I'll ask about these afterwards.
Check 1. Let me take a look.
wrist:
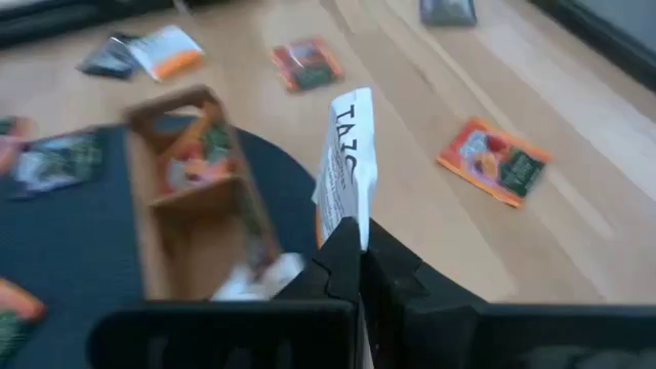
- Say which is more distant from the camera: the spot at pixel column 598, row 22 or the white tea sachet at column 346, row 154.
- The spot at pixel column 598, row 22.
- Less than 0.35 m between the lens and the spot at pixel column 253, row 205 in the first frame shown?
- Yes.
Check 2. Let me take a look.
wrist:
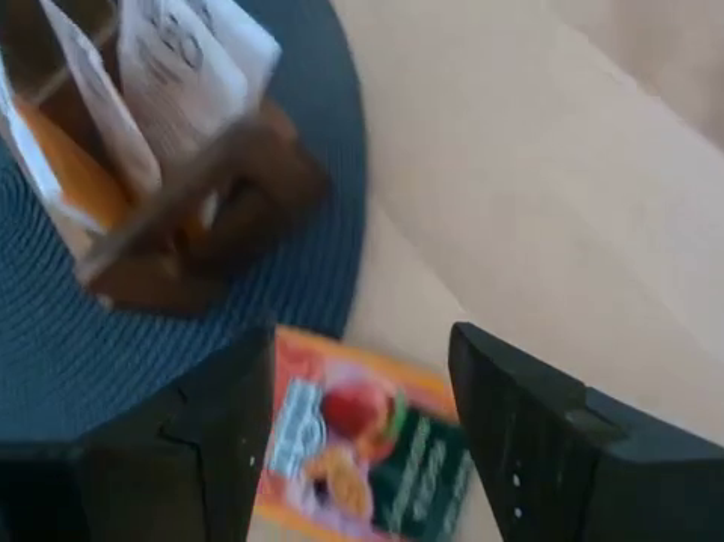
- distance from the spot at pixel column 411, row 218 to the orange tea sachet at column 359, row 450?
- 0.082 m.
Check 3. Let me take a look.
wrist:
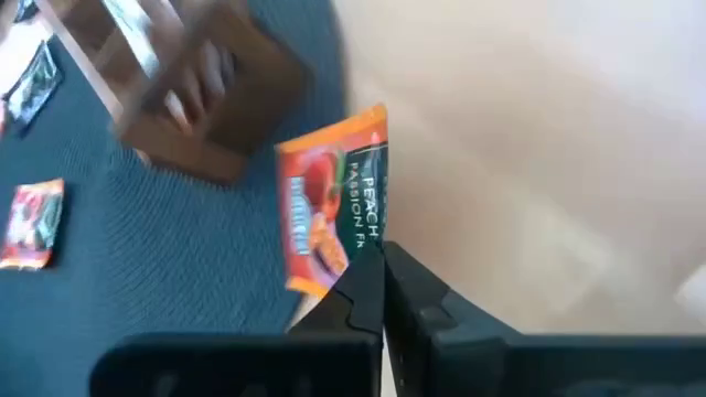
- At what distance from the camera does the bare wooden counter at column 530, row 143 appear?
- 0.128 m.
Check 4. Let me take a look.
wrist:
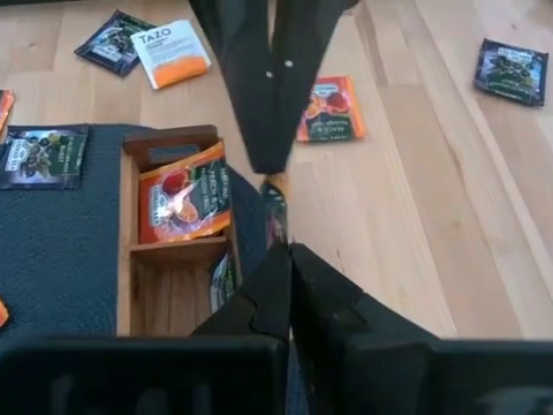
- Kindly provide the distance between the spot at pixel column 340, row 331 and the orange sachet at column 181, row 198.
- 0.212 m.
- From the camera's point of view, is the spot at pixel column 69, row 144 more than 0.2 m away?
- Yes.
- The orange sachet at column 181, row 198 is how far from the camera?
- 0.258 m.
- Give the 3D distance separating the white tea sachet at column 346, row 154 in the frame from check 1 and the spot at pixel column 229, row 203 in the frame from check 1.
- 0.166 m.
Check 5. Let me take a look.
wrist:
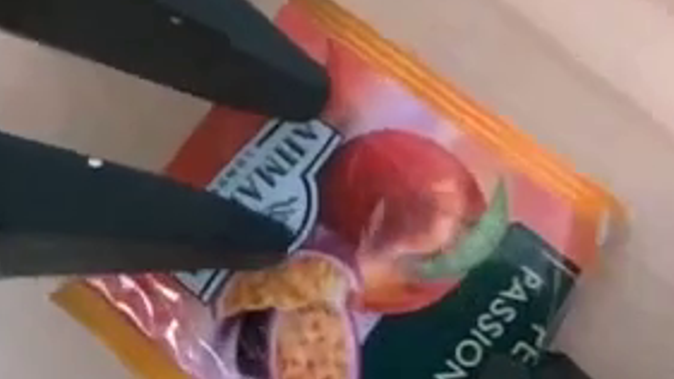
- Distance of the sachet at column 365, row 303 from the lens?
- 0.101 m.
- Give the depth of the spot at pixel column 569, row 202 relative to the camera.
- 0.093 m.
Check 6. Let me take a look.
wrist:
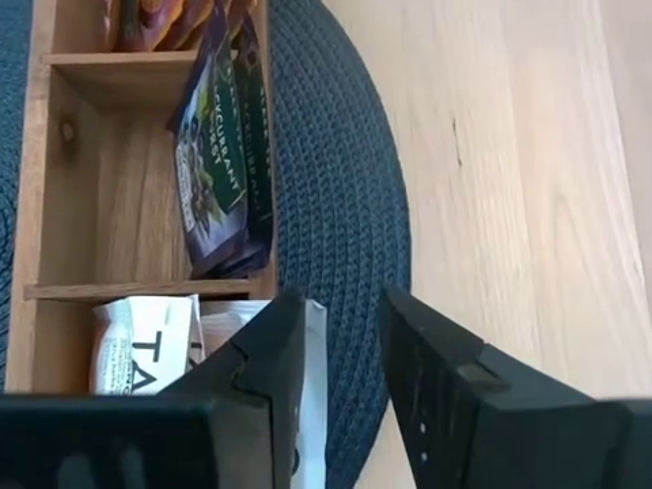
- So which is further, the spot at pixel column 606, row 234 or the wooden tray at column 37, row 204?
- The spot at pixel column 606, row 234.
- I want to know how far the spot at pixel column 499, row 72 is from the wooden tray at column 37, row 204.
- 0.195 m.
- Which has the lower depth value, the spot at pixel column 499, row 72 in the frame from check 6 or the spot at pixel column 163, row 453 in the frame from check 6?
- The spot at pixel column 163, row 453 in the frame from check 6.
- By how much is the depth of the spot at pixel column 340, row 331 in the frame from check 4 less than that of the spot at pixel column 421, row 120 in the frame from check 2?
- 0.124 m.
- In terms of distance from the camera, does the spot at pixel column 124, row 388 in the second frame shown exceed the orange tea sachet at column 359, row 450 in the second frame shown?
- Yes.
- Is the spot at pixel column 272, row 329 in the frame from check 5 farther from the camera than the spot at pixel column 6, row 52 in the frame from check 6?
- No.
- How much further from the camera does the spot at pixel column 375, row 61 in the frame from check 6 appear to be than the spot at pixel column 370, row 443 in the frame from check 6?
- 0.031 m.
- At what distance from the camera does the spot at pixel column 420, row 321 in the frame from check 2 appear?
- 0.172 m.
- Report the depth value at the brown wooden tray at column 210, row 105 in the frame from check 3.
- 0.154 m.
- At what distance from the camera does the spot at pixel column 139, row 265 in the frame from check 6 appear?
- 0.168 m.
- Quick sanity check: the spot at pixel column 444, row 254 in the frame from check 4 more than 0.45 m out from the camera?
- No.
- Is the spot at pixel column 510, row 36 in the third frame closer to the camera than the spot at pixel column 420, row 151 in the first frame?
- Yes.
